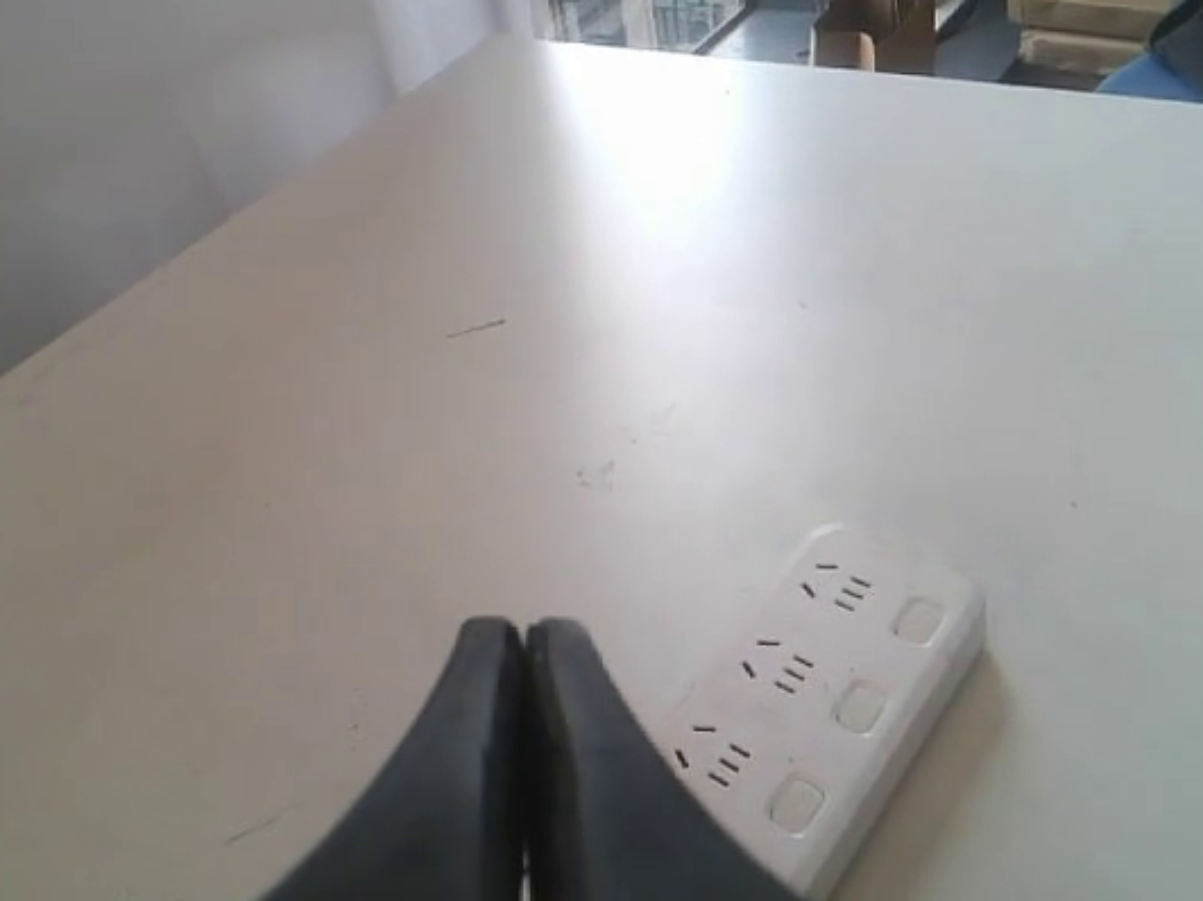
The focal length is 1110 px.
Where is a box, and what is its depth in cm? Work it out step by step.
Position in the image: (871, 32)
Opposite edges: (815, 24), (937, 34)
Apparent size = √((937 - 815)² + (34 - 24)²) = 122 px
Actual size ≈ 17.6 cm
Depth = focal length × actual size / apparent size = 1110 × 17.6 / 122 = 160.1 cm
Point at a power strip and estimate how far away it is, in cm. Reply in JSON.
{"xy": [800, 730], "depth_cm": 35.3}
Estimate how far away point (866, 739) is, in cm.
34.7
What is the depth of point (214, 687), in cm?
45.0
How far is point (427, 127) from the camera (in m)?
0.824
